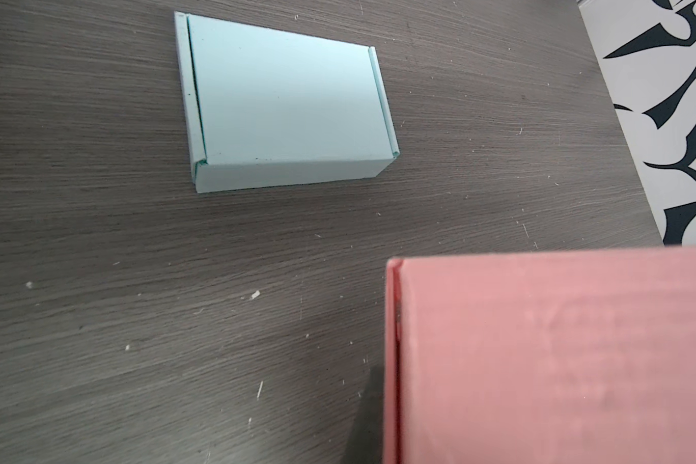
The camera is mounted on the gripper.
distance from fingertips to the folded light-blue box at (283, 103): 20.8 centimeters
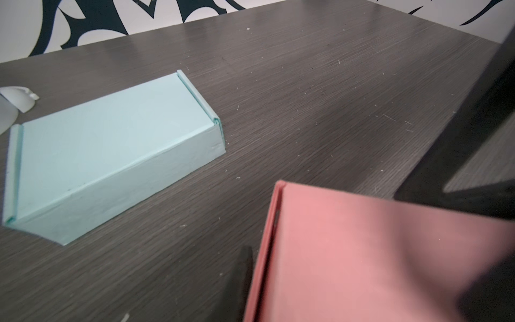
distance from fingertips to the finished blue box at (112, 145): 14.8 centimeters
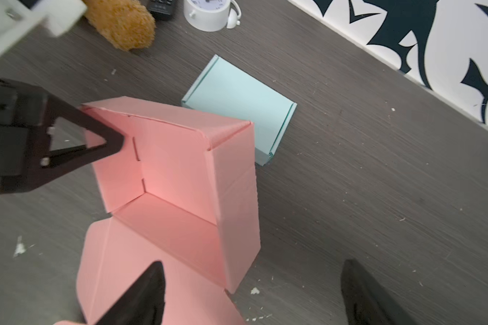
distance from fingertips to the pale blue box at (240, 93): 31.1 centimeters
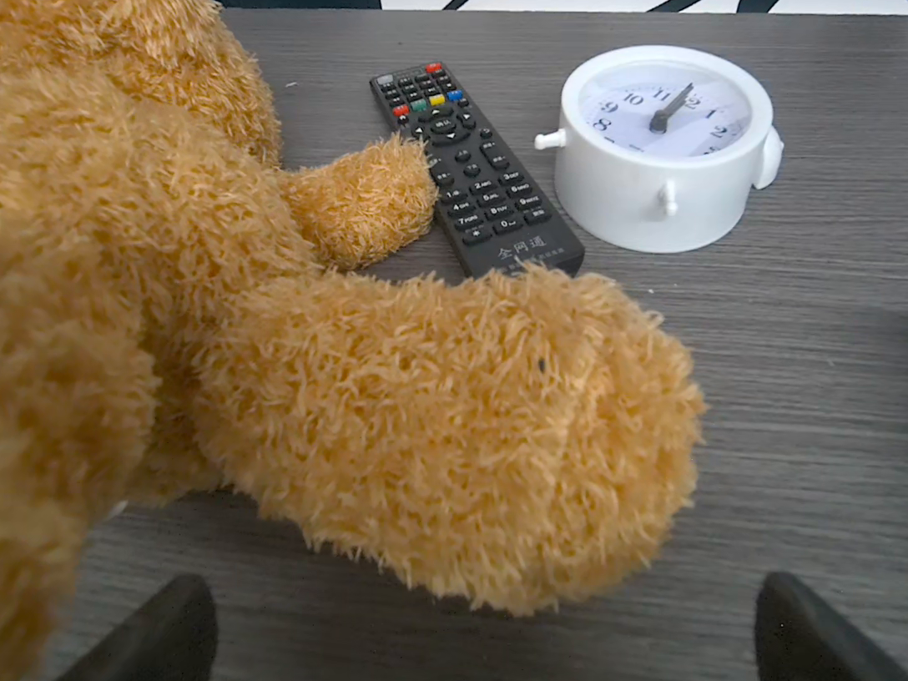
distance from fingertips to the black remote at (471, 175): 18.0 centimeters
